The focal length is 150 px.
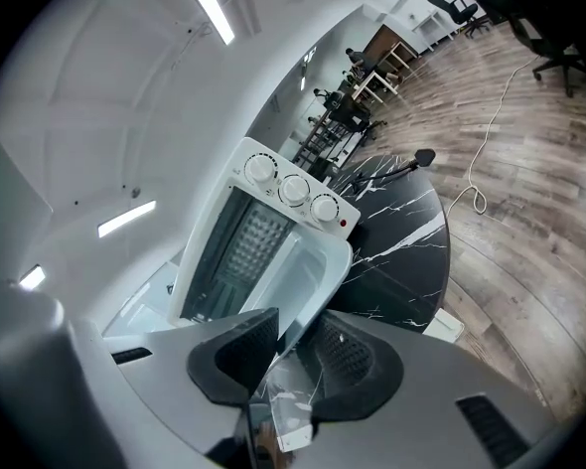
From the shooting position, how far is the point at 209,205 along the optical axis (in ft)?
0.727

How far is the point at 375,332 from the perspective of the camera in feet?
0.212

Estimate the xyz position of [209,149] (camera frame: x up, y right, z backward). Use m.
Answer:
(1.811, -1.782, -2.725)

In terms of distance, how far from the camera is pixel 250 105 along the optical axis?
2.498m

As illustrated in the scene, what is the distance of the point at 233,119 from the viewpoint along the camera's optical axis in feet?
8.414

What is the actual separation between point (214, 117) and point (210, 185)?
1464 millimetres

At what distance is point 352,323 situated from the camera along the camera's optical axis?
0.076m

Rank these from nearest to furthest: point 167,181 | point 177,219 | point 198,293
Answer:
point 198,293 → point 167,181 → point 177,219

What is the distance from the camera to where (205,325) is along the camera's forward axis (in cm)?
7.0

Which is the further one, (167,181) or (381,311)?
(167,181)

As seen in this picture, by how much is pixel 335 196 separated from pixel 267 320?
0.220m

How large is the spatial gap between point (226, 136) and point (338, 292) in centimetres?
359.2

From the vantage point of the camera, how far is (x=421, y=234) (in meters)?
0.159

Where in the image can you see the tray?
(303, 271)

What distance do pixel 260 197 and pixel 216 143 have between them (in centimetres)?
347.6

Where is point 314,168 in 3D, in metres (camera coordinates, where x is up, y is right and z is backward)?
(1.472, 0.471, -3.175)

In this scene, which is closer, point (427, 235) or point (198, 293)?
point (427, 235)

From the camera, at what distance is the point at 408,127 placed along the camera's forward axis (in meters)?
1.423
